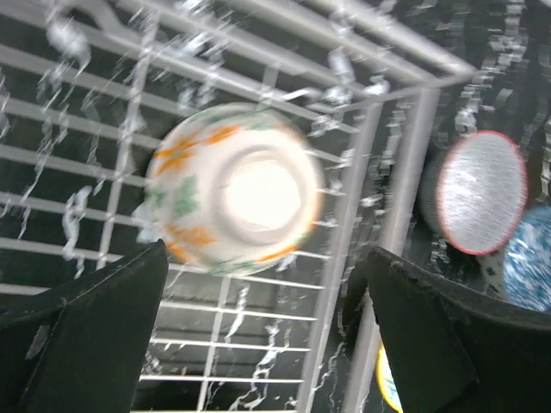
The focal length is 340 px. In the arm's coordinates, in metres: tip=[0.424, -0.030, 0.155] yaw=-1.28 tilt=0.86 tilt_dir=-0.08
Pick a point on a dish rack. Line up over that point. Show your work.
Dish rack: at (222, 58)
Spot straight below the gripper: (237, 236)
Gap right in the image ≈ 0.017 m, ignoring height (the point only appears left of the landing spot because of the viewpoint)
Gap up in the image ≈ 0.127 m
Image right, in the arm's axes = (cos(yaw), sin(yaw)) = (cos(-1.28), sin(-1.28)) = (0.287, -0.958)
Image up, in the arm's axes = (-sin(yaw), cos(yaw)) = (0.958, 0.287)
Move = gap right * image right + gap up * image up = 0.017 * (0.287, -0.958) + 0.127 * (0.958, 0.287) = (0.127, 0.020) m
Goal = tip + move = (0.424, -0.030) + (0.127, 0.020) = (0.551, -0.010) m
Length of the move = sqrt(0.127^2 + 0.020^2) = 0.129 m
Lined up already (within 0.02 m)? 0.129 >= 0.02, so no
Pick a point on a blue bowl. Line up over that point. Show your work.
Blue bowl: at (527, 262)
Spot straight below the gripper: (237, 236)
Gap right in the image ≈ 0.385 m
Gap up in the image ≈ -0.068 m
Image right, in the arm's axes = (cos(yaw), sin(yaw)) = (cos(-1.28), sin(-1.28)) = (0.287, -0.958)
Image up, in the arm's axes = (-sin(yaw), cos(yaw)) = (0.958, 0.287)
Move = gap right * image right + gap up * image up = 0.385 * (0.287, -0.958) + (-0.068) * (0.958, 0.287) = (0.045, -0.388) m
Goal = tip + move = (0.424, -0.030) + (0.045, -0.388) = (0.469, -0.418) m
Length of the move = sqrt(0.045^2 + (-0.388)^2) = 0.391 m
Lined up already (within 0.02 m)? 0.391 >= 0.02, so no
